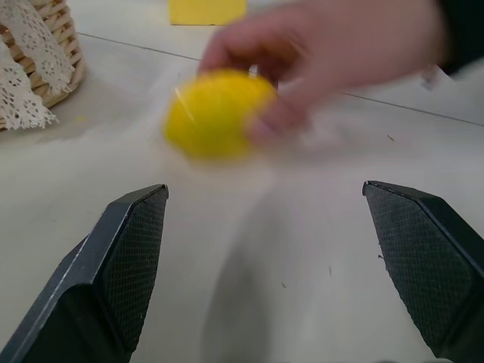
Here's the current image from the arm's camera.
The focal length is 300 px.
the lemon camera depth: 153 mm.
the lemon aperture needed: 41 mm.
